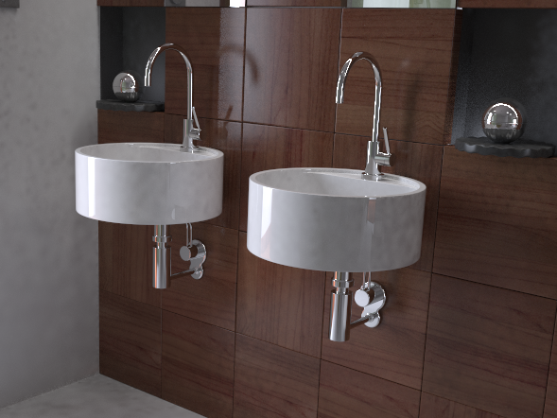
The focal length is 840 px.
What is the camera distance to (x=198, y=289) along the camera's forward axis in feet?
8.55

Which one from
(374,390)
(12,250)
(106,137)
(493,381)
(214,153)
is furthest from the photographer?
(106,137)

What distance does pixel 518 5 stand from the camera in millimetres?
1889

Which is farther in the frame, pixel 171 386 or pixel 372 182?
pixel 171 386

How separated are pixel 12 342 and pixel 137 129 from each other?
0.79 m

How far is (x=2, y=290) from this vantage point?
259 centimetres

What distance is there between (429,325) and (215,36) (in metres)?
1.02

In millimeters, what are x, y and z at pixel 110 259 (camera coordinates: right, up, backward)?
(-576, -173, -2849)

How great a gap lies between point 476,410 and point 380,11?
39.9 inches

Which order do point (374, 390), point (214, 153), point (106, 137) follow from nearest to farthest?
1. point (374, 390)
2. point (214, 153)
3. point (106, 137)

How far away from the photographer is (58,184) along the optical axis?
8.88ft

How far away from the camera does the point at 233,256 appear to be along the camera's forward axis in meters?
2.50

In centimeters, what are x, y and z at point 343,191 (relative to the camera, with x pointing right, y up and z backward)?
(16, 4, -213)

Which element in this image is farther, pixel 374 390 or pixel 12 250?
pixel 12 250

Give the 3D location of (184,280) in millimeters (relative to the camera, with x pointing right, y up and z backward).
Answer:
(-296, -226, -2638)

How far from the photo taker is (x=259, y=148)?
7.83ft

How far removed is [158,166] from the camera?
2.17 meters

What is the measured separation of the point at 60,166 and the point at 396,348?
48.9 inches

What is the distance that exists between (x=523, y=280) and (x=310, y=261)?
518 mm

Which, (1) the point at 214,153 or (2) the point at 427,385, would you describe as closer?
(2) the point at 427,385

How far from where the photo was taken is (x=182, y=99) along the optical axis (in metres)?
2.55

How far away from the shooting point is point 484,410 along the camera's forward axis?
2.06 meters

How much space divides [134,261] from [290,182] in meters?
0.84
